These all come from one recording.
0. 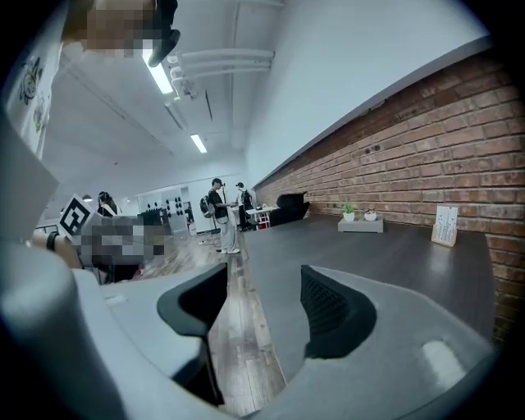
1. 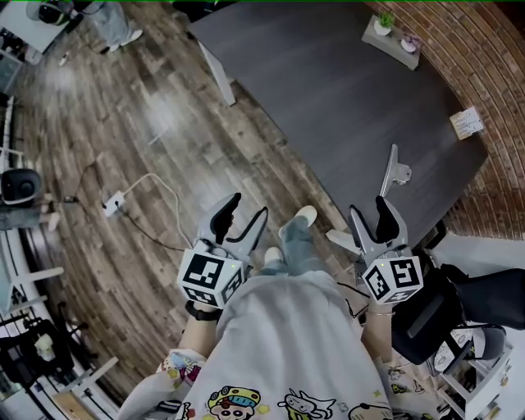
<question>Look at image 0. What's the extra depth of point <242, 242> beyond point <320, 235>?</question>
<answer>2.20 m behind.</answer>
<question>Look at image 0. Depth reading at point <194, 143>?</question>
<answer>Somewhere near 3.47 m.</answer>
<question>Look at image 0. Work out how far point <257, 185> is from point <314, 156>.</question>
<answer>Best guess: 2.84 m.</answer>
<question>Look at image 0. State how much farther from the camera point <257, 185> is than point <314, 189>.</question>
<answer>Around 2.64 m deeper.</answer>
